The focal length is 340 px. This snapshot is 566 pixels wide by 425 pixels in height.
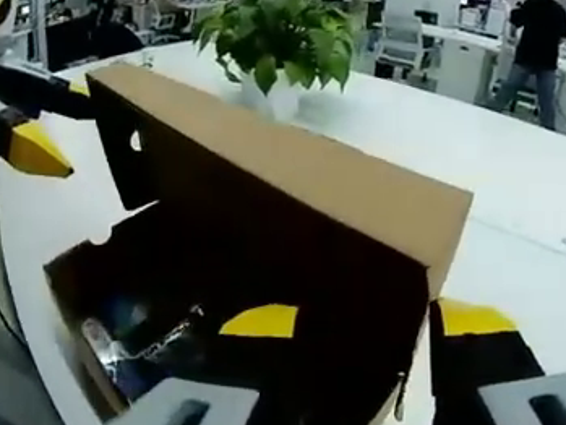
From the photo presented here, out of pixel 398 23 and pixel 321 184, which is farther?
pixel 398 23

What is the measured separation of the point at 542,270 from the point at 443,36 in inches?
120.61

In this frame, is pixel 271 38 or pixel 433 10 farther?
pixel 433 10

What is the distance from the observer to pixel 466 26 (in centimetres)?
421.1

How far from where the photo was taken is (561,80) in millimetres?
1975

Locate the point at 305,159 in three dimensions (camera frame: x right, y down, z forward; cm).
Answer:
(0.9, -2.0, 13.2)

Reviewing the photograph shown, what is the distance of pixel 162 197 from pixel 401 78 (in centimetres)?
353.4

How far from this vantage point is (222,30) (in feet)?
2.142

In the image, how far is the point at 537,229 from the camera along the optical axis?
17.09 inches

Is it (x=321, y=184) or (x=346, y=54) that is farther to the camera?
(x=346, y=54)

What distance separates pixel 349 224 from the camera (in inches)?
3.94

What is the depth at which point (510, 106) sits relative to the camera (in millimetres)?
2379

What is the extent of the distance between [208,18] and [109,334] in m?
0.642

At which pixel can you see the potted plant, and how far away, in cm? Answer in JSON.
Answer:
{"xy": [274, 47], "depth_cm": 62.7}

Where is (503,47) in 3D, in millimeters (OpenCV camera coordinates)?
(1873, -1402, 2247)

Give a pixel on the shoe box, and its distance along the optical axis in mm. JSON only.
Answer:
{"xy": [153, 305], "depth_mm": 320}

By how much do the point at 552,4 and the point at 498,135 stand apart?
2098 mm

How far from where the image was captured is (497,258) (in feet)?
1.301

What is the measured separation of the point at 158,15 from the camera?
5.341 meters
